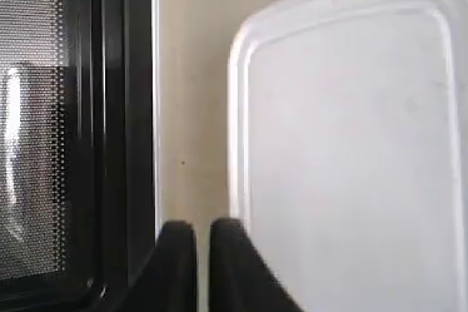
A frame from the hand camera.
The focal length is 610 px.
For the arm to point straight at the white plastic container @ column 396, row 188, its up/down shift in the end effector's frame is 21 millimetres down.
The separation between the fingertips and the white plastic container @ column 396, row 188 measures 95 millimetres.
